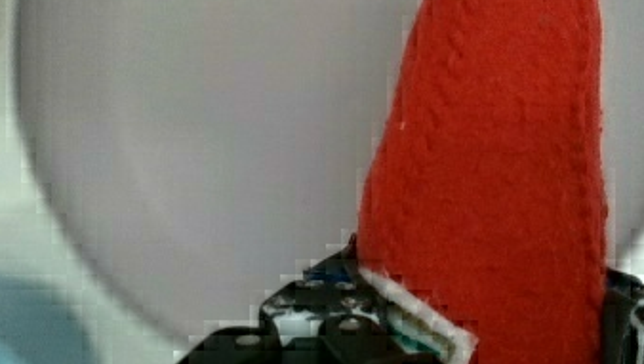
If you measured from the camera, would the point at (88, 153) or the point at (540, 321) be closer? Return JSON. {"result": "point at (540, 321)"}
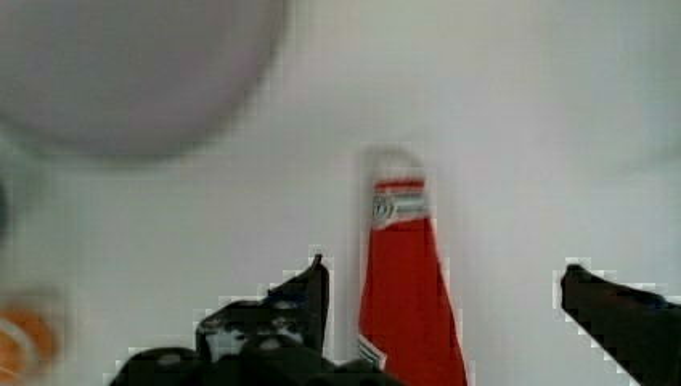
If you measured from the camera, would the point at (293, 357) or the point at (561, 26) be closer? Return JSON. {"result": "point at (293, 357)"}
